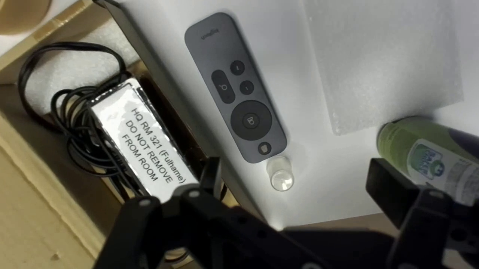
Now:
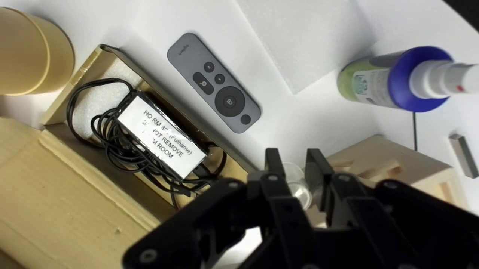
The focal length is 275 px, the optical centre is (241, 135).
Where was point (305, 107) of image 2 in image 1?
[343, 153]
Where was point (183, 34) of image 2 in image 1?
[216, 12]
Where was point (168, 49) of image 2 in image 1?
[189, 28]
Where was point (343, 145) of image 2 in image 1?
[371, 210]
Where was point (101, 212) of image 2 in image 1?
[37, 225]
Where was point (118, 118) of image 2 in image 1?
[92, 108]
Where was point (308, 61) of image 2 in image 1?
[368, 99]
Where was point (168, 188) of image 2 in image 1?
hidden
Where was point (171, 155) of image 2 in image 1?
[155, 177]
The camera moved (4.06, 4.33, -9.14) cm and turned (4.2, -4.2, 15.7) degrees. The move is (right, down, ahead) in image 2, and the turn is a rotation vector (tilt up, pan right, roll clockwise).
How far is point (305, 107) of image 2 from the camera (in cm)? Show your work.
Same point in image 1: (343, 153)
Lens distortion: small
Corrected for the turn = (343, 153) rotated by (-4.2, 4.2, -15.7) degrees = (371, 142)
Shift in x = 371 - 305 = 66 px
Pixels from centre = 371 - 241 = 130 px
Depth = (focal length * move right - pixels from centre * move ahead) / shift = (275 * 4.06 - 130 * (-9.14)) / 66 = (1116.5 - (-1188.2)) / 66 = 2304.7 / 66 = 34.9 cm
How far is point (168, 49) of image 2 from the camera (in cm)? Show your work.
Same point in image 1: (189, 28)
Lens distortion: small
Corrected for the turn = (189, 28) rotated by (-4.2, 4.2, -15.7) degrees = (187, 66)
Shift in x = 187 - 168 = 19 px
Pixels from centre = 187 - 241 = -54 px
Depth = (focal length * move right - pixels from centre * move ahead) / shift = (275 * 4.06 - (-54) * (-9.14)) / 19 = (1116.5 - 493.56) / 19 = 622.94 / 19 = 32.8 cm
